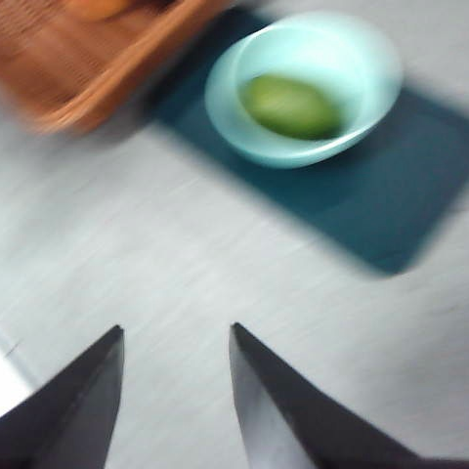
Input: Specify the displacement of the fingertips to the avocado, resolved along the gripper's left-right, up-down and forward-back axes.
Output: Getting the fingertips onto the avocado requires moving 0.087 m to the right, 0.041 m up and 0.241 m forward.
